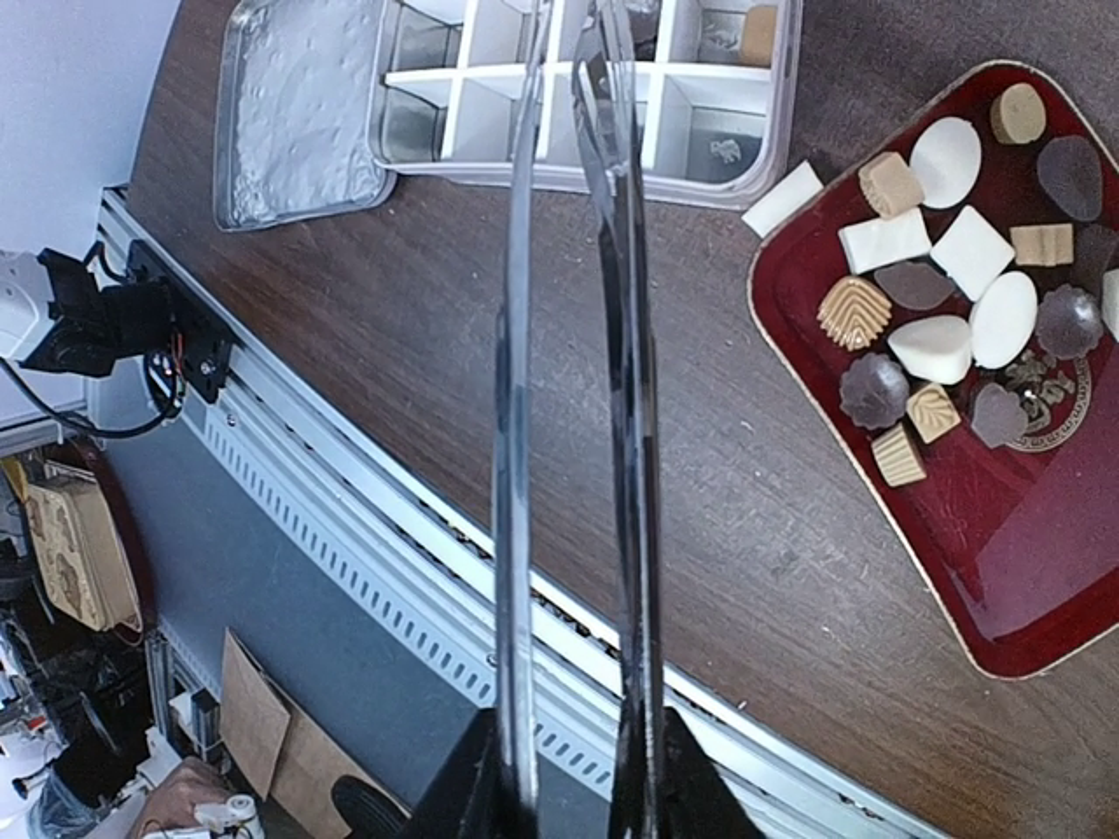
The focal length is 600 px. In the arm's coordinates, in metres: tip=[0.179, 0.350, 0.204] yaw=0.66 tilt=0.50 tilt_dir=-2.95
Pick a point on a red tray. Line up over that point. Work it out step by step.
Red tray: pixel (1007, 532)
Going straight down, the gripper lands at: (760, 458)
Offset right in the image ~ 0.122 m
Offset up in the image ~ -0.025 m
Image right, in the arm's axes = (cos(yaw), sin(yaw)) = (cos(0.66), sin(0.66)) = (0.790, 0.613)
Image up, in the arm's axes = (-sin(yaw), cos(yaw)) = (-0.613, 0.790)
Move = offset right * image right + offset up * image up = 0.122 * (0.790, 0.613) + (-0.025) * (-0.613, 0.790) = (0.112, 0.055) m
Target = tip + move = (0.179, 0.350) + (0.112, 0.055) = (0.291, 0.405) m
Length of the move = sqrt(0.112**2 + 0.055**2) = 0.125 m
Lined up to begin with (within 0.02 m)? 0.125 >= 0.02, so no
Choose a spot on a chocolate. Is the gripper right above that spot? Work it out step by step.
Chocolate: pixel (871, 385)
Going straight down, the gripper lands at: (760, 458)
Offset right in the image ~ 0.048 m
Offset up in the image ~ 0.039 m
Image right, in the arm's axes = (cos(yaw), sin(yaw)) = (cos(0.66), sin(0.66)) = (0.790, 0.613)
Image up, in the arm's axes = (-sin(yaw), cos(yaw)) = (-0.613, 0.790)
Move = offset right * image right + offset up * image up = 0.048 * (0.790, 0.613) + 0.039 * (-0.613, 0.790) = (0.014, 0.060) m
Target = tip + move = (0.179, 0.350) + (0.014, 0.060) = (0.193, 0.410) m
Length of the move = sqrt(0.014**2 + 0.060**2) = 0.062 m
Lined up (within 0.02 m)? 0.062 >= 0.02, so no
